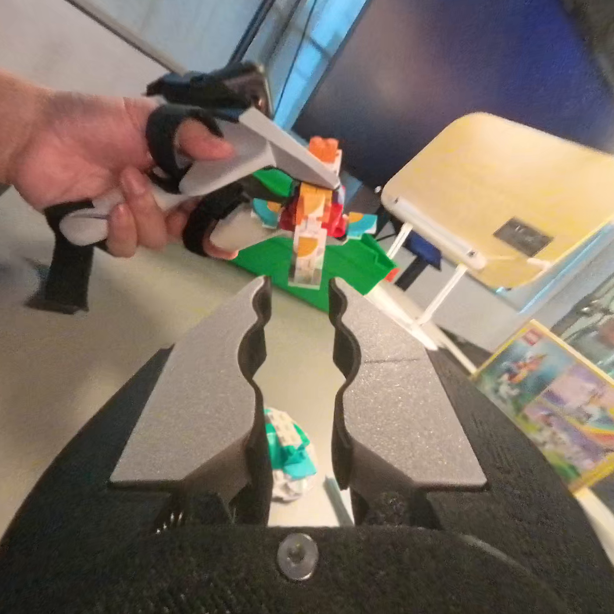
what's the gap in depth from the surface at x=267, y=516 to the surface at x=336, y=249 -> roughly 235mm
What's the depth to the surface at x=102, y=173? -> roughly 204mm
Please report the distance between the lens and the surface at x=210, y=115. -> roughly 188mm
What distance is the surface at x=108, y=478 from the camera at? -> roughly 63mm
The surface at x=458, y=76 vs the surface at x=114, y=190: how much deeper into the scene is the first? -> roughly 1226mm
